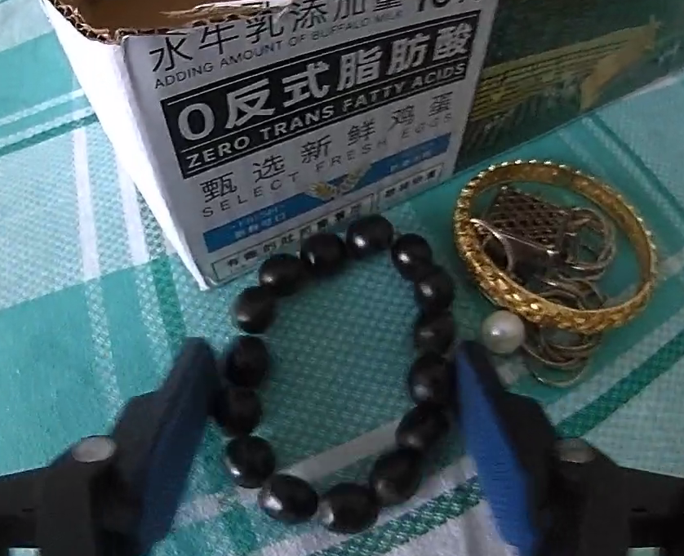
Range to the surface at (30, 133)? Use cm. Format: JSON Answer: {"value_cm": 17}
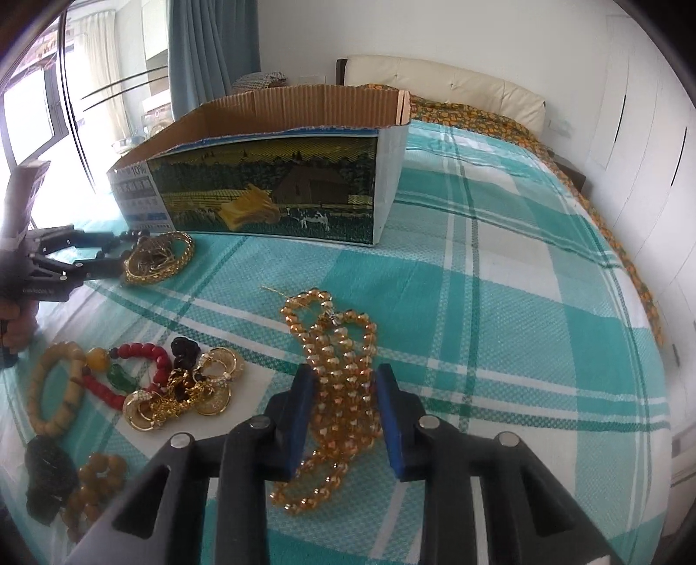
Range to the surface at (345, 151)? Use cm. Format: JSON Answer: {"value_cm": 14}
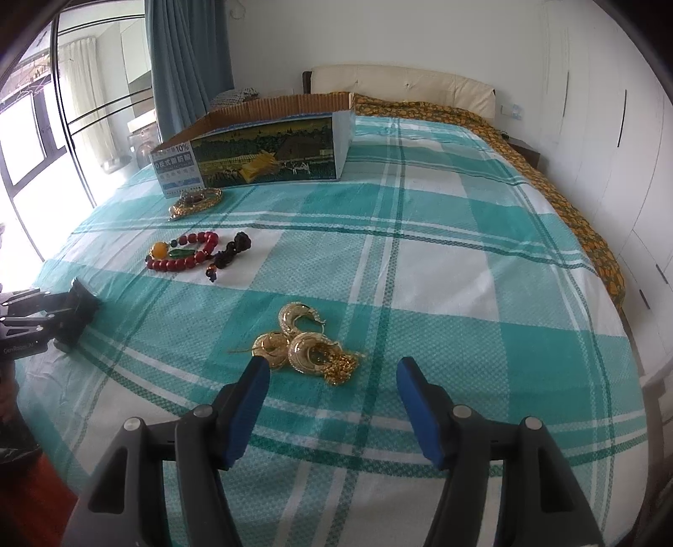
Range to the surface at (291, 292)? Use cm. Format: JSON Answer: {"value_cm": 17}
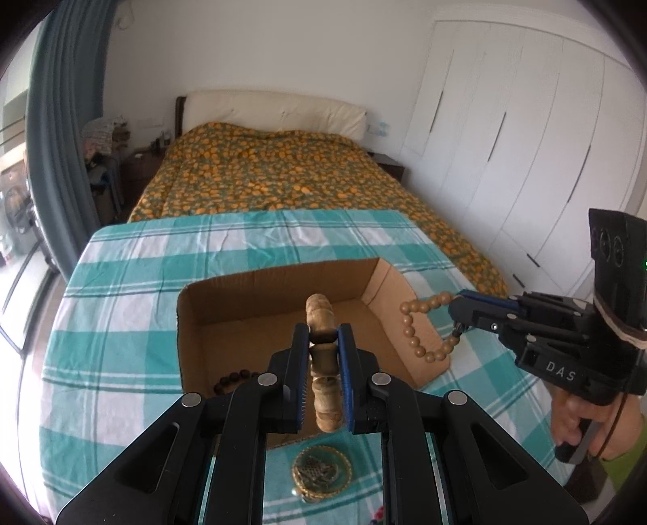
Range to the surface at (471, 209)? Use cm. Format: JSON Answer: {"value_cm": 188}
